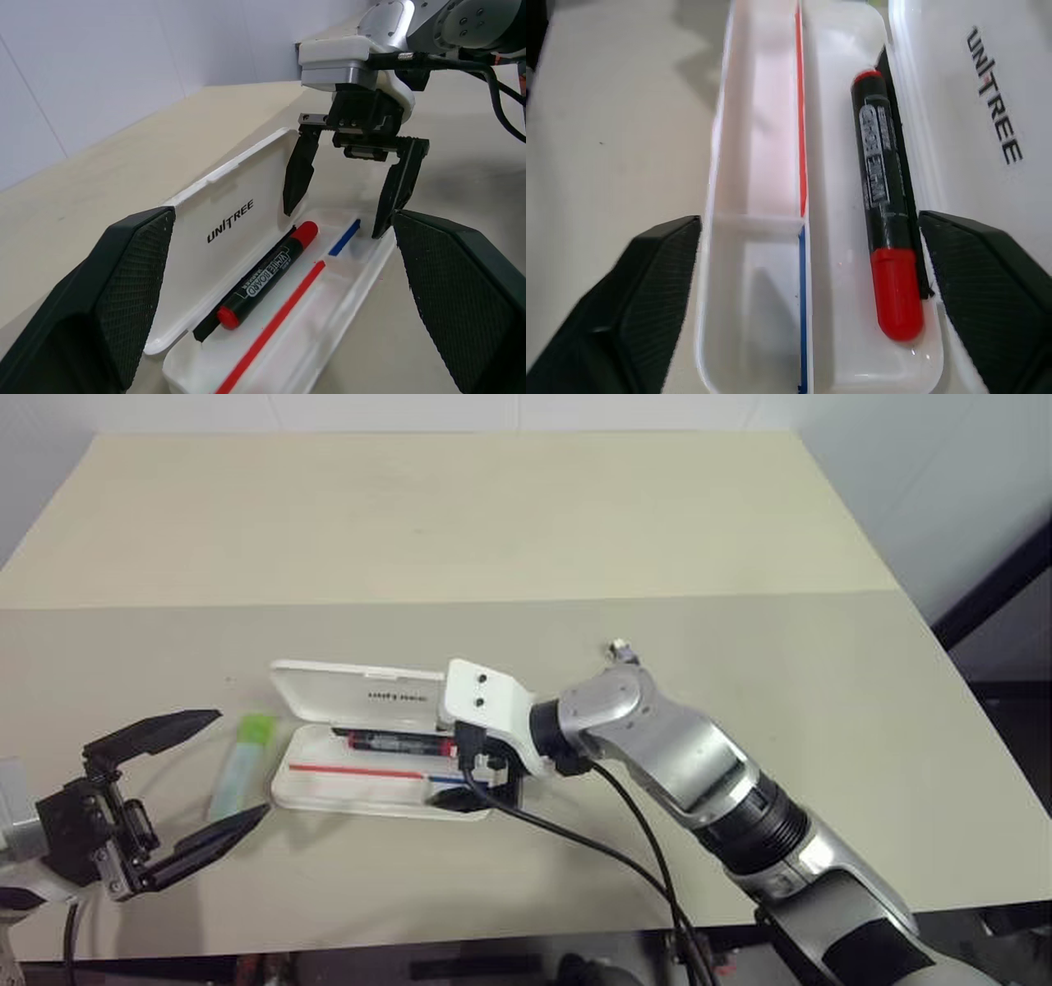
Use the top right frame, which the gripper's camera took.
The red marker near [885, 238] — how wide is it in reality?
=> roughly 17mm
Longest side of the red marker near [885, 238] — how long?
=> roughly 122mm
